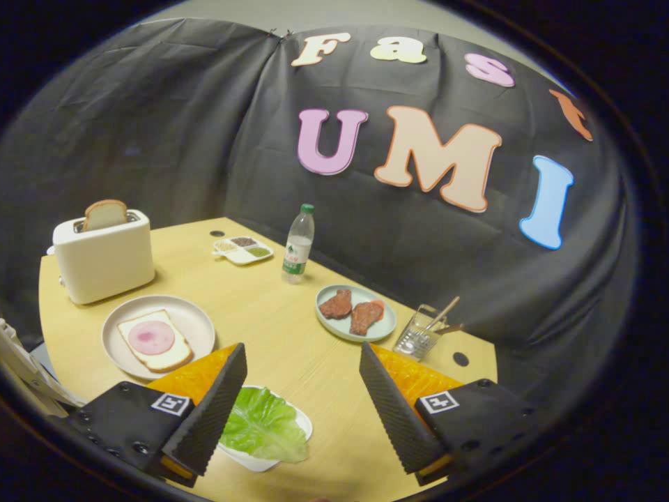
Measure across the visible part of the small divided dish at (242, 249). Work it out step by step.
Actual size ≈ 18.6 cm
Opposite edges: (214, 251), (272, 251)
Apparent size = 272 - 214 = 58 px
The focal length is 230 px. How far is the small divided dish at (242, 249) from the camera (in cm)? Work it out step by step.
Distance = focal length * actual size / apparent size = 230 * 18.6 / 58 = 73.8 cm
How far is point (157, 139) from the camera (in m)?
0.706
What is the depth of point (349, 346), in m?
0.438
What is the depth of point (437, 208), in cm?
58.9
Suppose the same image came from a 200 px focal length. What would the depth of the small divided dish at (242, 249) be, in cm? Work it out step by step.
Distance = focal length * actual size / apparent size = 200 * 18.6 / 58 = 64.1 cm
